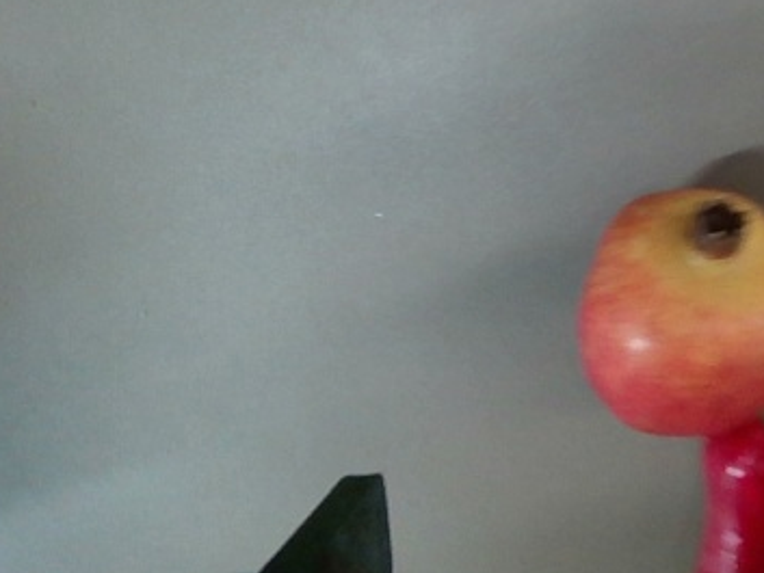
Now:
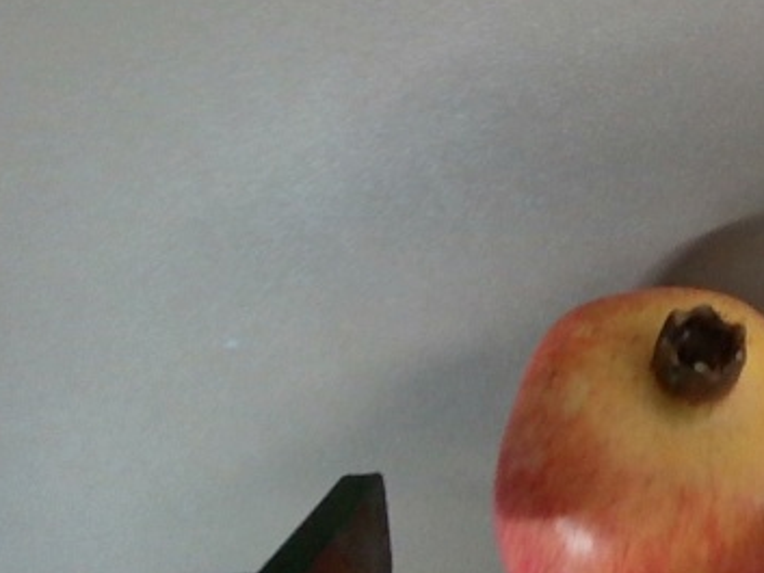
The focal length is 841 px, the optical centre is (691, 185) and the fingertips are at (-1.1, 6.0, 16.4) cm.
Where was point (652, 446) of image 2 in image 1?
[685, 282]
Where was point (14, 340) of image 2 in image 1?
[215, 204]
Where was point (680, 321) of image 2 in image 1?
[708, 207]
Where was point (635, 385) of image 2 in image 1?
[675, 245]
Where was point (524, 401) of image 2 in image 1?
[604, 252]
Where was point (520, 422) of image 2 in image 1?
[601, 265]
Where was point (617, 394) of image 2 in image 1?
[664, 250]
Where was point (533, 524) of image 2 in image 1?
[607, 326]
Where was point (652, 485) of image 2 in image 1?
[684, 306]
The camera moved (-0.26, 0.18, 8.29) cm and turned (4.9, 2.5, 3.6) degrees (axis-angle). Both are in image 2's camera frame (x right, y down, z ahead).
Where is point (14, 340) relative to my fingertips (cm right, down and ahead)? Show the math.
Same point in image 1: (215, 204)
Lens distortion: small
Corrected for the turn = (215, 204) rotated by (-4.9, -2.5, -3.6) degrees = (166, 310)
Parallax in x = 166 - 14 = 152 px
Pixels from centre = 166 - 691 = -525 px
Depth = (focal length × move right - pixels from centre × move ahead) / parallax = (841 × (-0.26) - (-525) × 8.29) / 152 = (-218.66 - (-4352.25)) / 152 = 4133.59 / 152 = 27.2 cm
Right of the camera ≈ -22.2 cm
Down from the camera ≈ 5.1 cm
From the fingertips = (right, down, depth) - fingertips = (-22.2, 5.1, 27.2) - (-1.1, 6.0, 16.4) = (-21.1, -0.9, 10.8) cm
Between the fingers? no
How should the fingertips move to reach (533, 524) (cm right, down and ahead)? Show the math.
Same point in image 1: (607, 326)
Lens distortion: small
Corrected for the turn = (607, 326) rotated by (-4.9, -2.5, -3.6) degrees = (579, 408)
Parallax in y = 408 - 524 = -116 px
Pixels from centre = 408 - 185 = 223 px
Depth = (focal length × move down - pixels from centre × move ahead) / parallax = (841 × 0.18 - 223 × 8.29) / (-116) = (151.38 - 1848.67) / (-116) = -1697.29 / (-116) = 14.6 cm
Right of the camera = (x - centre x) × depth / focal length = (533 - 691) × 14.6 / 841 = -2.7 cm
Down from the camera = (y - centre y) × depth / focal length = (524 - 185) × 14.6 / 841 = 5.9 cm
From the fingertips = (right, down, depth) - fingertips = (-2.7, 5.9, 14.6) - (-1.1, 6.0, 16.4) = (-1.6, -0.1, -1.8) cm
Between the fingers? yes
